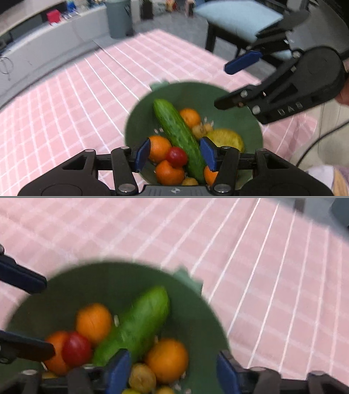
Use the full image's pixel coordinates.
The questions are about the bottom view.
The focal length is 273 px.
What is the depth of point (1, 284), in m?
0.30
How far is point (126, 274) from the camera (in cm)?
26.6
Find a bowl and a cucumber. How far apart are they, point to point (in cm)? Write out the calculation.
Bowl: at (207, 330), depth ≈ 24.2 cm
Cucumber: at (138, 327), depth ≈ 24.2 cm
Gap in the image plane ≈ 6.2 cm
Depth gap = 24.2 - 24.2 = 0.0 cm
Total distance = sqrt(gap in the image plane^2 + depth gap^2) = sqrt(6.2^2 + 0.0^2) = 6.2 cm
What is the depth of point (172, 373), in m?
0.25
